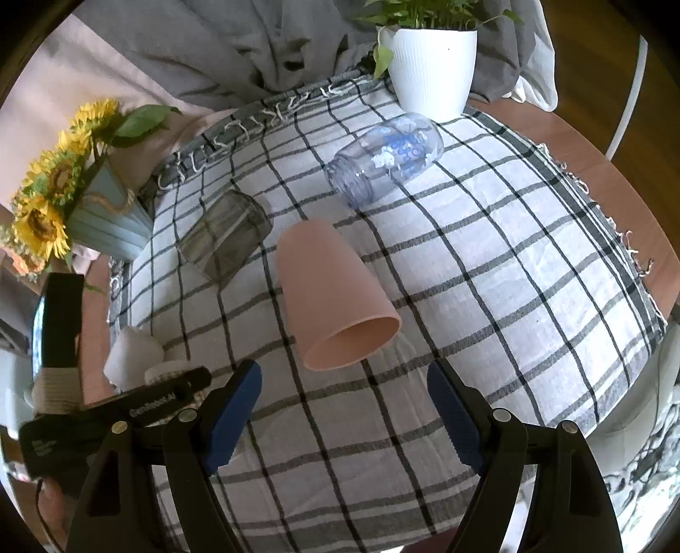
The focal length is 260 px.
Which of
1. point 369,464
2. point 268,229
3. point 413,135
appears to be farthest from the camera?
point 268,229

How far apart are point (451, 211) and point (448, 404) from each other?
22.2cm

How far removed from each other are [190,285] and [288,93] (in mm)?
372

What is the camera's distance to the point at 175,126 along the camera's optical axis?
1.129ft

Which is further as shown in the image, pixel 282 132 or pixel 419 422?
pixel 282 132

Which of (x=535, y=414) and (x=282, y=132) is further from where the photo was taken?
(x=282, y=132)

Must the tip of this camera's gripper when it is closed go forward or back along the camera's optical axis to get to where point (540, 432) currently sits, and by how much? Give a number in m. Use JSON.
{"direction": "back", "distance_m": 0.069}

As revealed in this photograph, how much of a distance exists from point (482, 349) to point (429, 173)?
208mm

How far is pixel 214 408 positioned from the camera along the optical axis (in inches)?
2.98

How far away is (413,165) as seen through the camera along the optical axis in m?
0.237

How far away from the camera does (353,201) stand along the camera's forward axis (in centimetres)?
26.2

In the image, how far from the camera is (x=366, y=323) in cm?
20.7

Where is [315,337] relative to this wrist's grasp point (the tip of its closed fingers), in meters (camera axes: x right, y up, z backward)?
(-0.018, 0.009, -0.029)

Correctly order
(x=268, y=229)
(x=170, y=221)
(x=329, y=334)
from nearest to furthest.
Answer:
(x=329, y=334) < (x=268, y=229) < (x=170, y=221)

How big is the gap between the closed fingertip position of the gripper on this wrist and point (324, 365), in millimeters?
74

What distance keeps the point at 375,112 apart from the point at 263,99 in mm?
208

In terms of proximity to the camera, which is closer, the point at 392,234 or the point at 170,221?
the point at 392,234

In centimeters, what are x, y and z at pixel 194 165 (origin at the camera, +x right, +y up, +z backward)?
(-28.1, 23.9, -39.1)

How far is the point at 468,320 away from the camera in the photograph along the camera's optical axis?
20.7 centimetres

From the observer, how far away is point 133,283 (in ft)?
1.075

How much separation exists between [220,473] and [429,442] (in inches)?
7.93

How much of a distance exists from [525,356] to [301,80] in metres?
0.530

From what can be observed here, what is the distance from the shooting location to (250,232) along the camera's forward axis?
10.56 inches

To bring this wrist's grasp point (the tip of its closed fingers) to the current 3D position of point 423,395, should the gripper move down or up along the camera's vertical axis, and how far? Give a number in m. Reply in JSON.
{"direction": "down", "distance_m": 0.046}

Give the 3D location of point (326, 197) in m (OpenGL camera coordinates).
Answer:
(-0.020, 0.112, -0.293)

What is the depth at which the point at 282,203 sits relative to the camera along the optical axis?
30.5 centimetres

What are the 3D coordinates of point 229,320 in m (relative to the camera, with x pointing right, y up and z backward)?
(-0.121, -0.030, -0.257)
